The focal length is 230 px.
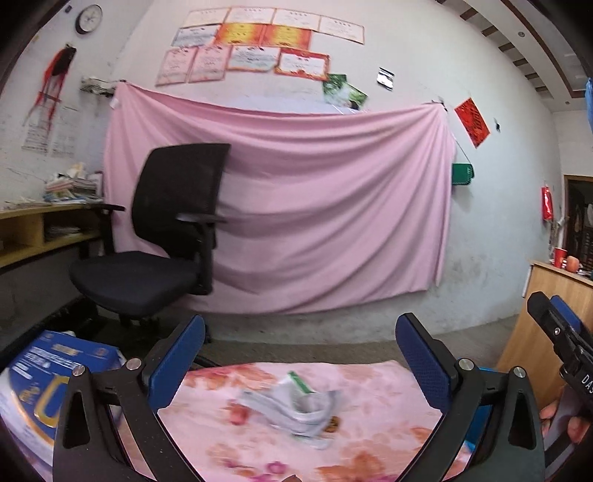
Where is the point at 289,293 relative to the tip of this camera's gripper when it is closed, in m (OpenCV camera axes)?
(-0.036, 0.165, 0.915)

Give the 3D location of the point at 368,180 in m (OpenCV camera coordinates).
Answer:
(0.340, -0.328, 1.008)

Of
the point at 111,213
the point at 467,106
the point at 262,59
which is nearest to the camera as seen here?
the point at 111,213

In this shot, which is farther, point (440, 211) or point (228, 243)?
point (440, 211)

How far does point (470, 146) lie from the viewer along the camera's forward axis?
3.637ft

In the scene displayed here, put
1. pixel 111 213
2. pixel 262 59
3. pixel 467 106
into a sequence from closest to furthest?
pixel 111 213, pixel 262 59, pixel 467 106

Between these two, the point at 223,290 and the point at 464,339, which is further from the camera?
the point at 464,339

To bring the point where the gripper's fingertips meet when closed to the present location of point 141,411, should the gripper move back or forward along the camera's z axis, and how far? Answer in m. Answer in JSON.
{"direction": "back", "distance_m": 0.091}

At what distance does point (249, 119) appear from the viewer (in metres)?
0.877

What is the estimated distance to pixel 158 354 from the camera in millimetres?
69

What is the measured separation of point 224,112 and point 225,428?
107.8cm

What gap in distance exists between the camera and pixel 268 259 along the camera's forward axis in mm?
1008

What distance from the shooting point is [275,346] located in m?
1.149

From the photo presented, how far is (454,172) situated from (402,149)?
1.208 ft

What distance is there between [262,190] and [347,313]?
77.3cm

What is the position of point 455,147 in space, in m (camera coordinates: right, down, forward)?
(0.959, -0.622, 1.029)

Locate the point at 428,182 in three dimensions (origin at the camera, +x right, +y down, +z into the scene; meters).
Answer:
(0.704, -0.360, 1.040)

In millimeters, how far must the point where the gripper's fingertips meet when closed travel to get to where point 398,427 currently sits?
251

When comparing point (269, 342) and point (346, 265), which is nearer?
point (346, 265)

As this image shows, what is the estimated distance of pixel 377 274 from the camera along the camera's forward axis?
1087 millimetres

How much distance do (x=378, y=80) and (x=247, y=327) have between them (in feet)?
5.097

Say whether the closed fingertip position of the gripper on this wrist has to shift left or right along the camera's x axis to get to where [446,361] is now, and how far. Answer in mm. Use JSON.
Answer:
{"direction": "right", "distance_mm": 55}

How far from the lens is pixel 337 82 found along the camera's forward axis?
944 millimetres

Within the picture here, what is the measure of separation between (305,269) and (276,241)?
0.183 m

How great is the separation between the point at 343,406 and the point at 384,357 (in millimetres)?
1013

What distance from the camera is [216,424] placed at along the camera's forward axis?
0.639ft

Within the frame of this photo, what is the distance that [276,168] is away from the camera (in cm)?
95.7
